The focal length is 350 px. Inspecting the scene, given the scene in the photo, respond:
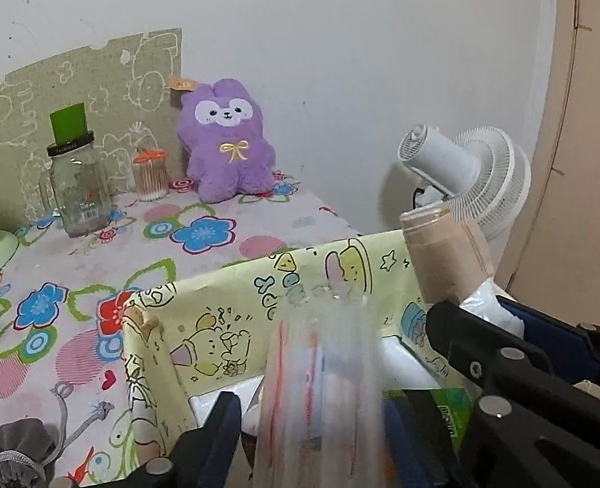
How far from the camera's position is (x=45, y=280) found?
34.6 centimetres

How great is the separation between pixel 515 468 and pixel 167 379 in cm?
16.5

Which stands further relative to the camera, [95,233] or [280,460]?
[95,233]

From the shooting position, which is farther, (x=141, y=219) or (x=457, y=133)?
(x=457, y=133)

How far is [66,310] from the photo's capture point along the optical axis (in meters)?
0.298

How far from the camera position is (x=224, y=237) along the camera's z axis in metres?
0.414

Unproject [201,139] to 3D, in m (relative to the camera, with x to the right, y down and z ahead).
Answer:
(-0.146, -0.161, 0.493)

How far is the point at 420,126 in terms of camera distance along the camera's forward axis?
2.105ft

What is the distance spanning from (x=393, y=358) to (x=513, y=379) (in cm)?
18.8

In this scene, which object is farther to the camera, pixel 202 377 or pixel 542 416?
pixel 202 377

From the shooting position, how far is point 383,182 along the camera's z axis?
0.819 metres

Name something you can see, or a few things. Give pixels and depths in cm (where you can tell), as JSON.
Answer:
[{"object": "yellow cartoon bin", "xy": [149, 346], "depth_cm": 15.2}, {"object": "blurred clear plastic packet", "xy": [321, 425]}]

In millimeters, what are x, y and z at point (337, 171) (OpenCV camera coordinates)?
(80, -162, 752)

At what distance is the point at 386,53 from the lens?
0.655m

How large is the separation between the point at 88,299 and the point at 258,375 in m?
0.222

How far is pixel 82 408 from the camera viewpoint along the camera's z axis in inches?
7.97

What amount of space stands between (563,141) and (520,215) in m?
0.323

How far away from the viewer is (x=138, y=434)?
97mm
